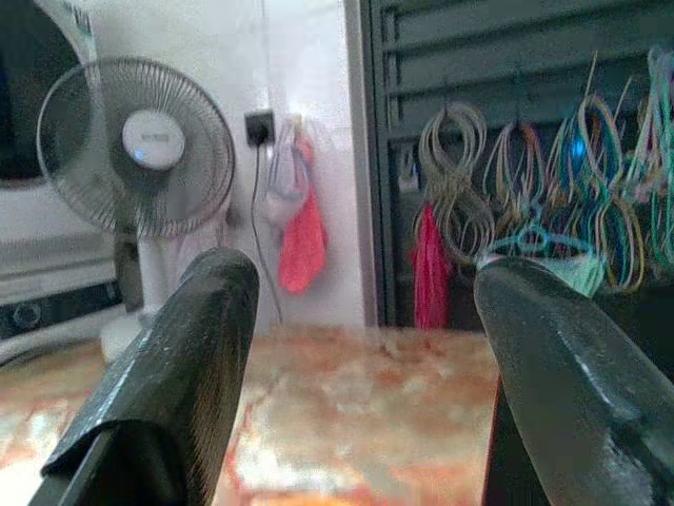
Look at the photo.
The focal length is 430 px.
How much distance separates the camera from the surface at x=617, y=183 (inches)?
about 34.2 inches
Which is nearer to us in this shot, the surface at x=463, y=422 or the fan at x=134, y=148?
the surface at x=463, y=422
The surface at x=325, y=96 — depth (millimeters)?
about 1042 millimeters
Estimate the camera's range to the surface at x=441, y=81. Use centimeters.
about 98.0 centimeters
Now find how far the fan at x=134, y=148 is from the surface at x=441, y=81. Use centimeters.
about 66.9 centimeters
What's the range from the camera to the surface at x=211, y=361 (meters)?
about 0.066 meters
